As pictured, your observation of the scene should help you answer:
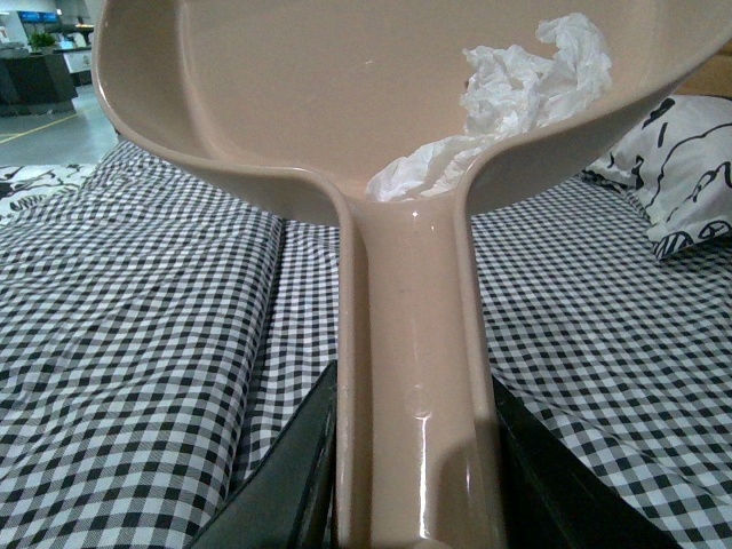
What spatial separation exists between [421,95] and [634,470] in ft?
1.308

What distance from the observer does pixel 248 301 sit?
0.601 m

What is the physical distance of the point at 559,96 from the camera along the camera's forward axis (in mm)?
150

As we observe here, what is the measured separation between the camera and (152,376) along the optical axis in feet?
1.458

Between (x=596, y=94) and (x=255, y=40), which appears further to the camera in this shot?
(x=255, y=40)

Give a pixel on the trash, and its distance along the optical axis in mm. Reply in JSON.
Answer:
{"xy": [515, 96], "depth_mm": 156}

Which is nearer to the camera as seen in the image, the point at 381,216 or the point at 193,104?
the point at 381,216

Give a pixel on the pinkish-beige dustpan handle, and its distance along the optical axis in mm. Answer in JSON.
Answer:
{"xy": [414, 379], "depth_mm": 88}

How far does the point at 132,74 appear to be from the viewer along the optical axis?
17.6 centimetres

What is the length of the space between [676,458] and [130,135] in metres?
0.505

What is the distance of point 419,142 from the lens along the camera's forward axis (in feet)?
0.572

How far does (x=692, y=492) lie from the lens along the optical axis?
1.248 feet

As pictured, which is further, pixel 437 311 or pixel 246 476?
pixel 246 476

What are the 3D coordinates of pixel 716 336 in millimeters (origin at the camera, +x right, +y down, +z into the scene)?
(440, 70, 566)

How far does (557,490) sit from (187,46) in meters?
0.219

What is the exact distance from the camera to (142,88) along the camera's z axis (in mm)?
178

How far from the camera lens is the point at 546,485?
0.068 meters

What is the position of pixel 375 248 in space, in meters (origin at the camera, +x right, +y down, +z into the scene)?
(0.002, -0.007, 0.104)

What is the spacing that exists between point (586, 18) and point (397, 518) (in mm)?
175
